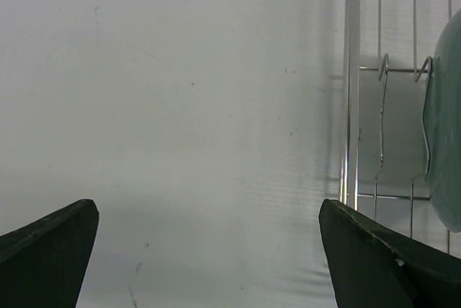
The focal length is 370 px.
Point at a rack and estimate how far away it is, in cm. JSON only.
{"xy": [351, 190], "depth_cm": 32.3}
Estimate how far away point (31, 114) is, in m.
0.349
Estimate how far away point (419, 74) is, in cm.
32.7
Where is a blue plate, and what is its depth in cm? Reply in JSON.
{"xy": [454, 110], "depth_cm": 19.4}
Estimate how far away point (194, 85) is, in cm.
34.2
